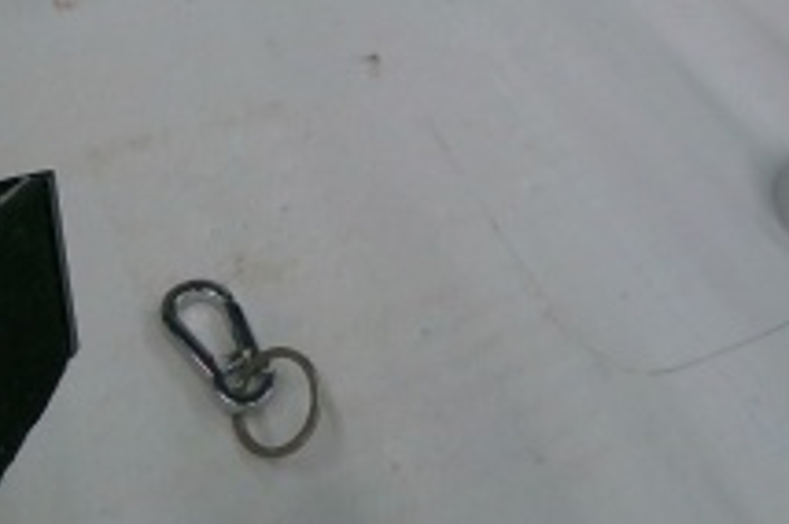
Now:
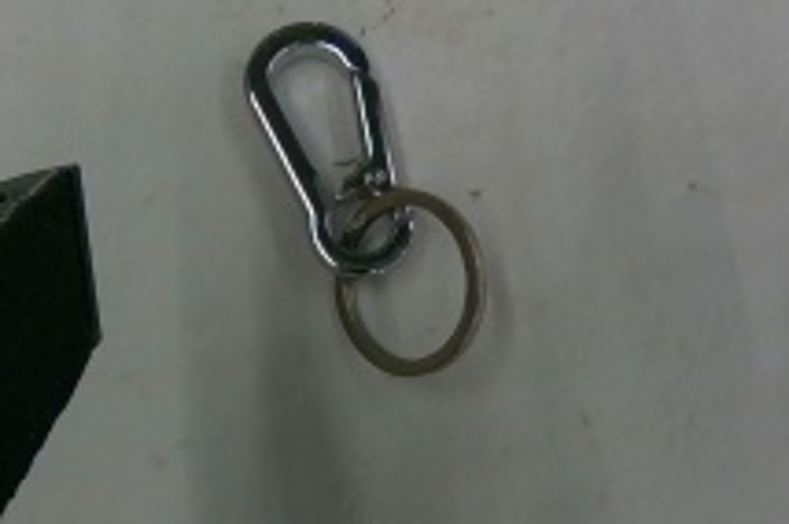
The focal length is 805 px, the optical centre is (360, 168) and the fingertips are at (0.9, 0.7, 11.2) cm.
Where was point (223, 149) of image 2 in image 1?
[149, 361]
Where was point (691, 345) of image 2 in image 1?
[444, 411]
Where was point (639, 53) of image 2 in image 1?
[381, 269]
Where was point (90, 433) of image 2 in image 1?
out of view
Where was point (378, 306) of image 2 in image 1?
[260, 426]
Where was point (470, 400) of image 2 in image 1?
[328, 470]
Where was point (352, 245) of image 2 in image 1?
[240, 392]
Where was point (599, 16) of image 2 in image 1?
[355, 255]
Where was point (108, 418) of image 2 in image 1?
out of view
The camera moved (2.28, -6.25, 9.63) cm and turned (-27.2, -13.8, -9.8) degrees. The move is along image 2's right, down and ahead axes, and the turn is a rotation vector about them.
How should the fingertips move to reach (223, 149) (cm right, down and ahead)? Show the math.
Same point in image 1: (149, 361)
Lens distortion: small
With the camera's turn undone = (149, 361) rotated by (27.2, 13.8, 9.8) degrees = (353, -50)
Disparity in y = -50 − 149 = -199 px
Pixels from centre = -50 − 168 = -218 px
Depth = (focal length × move down − pixels from centre × move ahead) ÷ disparity = (805 × (-6.25) − (-218) × 9.63) ÷ (-199) = (-5031.25 − (-2099.34)) ÷ (-199) = -2931.91 ÷ (-199) = 14.7 cm
Right of the camera = (x − centre x) × depth ÷ focal length = (223 − 360) × 14.7 ÷ 805 = -2.5 cm
Down from the camera = (y − centre y) × depth ÷ focal length = (149 − 168) × 14.7 ÷ 805 = -0.3 cm
Offset = (right, down, depth) − fingertips = (-2.5, -0.3, 14.7) − (0.9, 0.7, 11.2) = (-3.4, -1.0, 3.5) cm
Between the fingers? no
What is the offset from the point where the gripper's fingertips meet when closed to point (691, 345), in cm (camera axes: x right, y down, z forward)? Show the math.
Same point in image 1: (444, 411)
Lens distortion: small
With the camera's turn undone = (444, 411) rotated by (27.2, 13.8, 9.8) degrees = (635, 51)
Disparity in y = 51 − 345 = -294 px
Pixels from centre = 51 − 168 = -117 px
Depth = (focal length × move down − pixels from centre × move ahead) ÷ disparity = (805 × (-6.25) − (-117) × 9.63) ÷ (-294) = (-5031.25 − (-1126.71)) ÷ (-294) = -3904.54 ÷ (-294) = 13.3 cm
Right of the camera = (x − centre x) × depth ÷ focal length = (691 − 360) × 13.3 ÷ 805 = 5.5 cm
Down from the camera = (y − centre y) × depth ÷ focal length = (345 − 168) × 13.3 ÷ 805 = 2.9 cm
Offset = (right, down, depth) − fingertips = (5.5, 2.9, 13.3) − (0.9, 0.7, 11.2) = (4.6, 2.2, 2.1) cm
Between the fingers? no
